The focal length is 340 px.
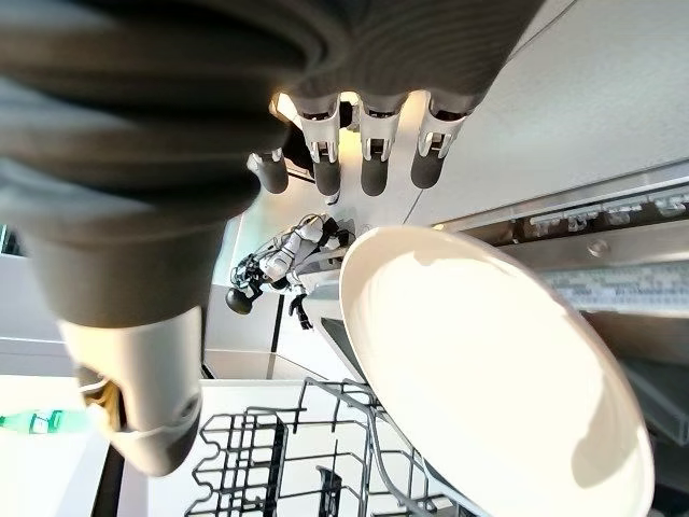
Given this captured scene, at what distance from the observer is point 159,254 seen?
60mm

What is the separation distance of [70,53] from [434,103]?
0.287ft

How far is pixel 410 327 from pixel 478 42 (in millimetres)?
200

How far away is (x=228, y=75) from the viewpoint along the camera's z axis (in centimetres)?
5.5

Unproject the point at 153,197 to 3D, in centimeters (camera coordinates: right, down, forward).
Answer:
(-2.8, -1.2, 5.4)

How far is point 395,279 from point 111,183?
7.84 inches

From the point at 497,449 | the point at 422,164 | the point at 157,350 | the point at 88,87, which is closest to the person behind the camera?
the point at 88,87

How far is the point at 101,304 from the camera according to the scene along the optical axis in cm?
6.1

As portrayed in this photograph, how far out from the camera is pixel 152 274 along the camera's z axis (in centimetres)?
6.2

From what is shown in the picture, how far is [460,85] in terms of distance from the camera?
0.282ft

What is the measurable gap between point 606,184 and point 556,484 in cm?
17.5

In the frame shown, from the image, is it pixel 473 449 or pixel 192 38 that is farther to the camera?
pixel 473 449

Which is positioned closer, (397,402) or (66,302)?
(66,302)

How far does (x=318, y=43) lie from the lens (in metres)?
0.07

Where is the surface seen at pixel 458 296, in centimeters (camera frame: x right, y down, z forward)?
(7.9, 1.3, 20.8)

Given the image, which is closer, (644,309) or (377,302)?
(644,309)

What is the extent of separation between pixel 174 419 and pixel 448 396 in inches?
8.25

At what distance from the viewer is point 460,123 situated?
4.63 inches

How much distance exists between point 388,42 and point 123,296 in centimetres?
7.3

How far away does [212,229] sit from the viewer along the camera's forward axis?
66 millimetres

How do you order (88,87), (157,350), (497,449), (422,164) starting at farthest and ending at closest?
1. (497,449)
2. (422,164)
3. (157,350)
4. (88,87)

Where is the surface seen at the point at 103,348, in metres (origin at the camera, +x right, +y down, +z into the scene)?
(-0.045, 0.015, 0.068)

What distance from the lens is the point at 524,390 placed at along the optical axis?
19.6 centimetres
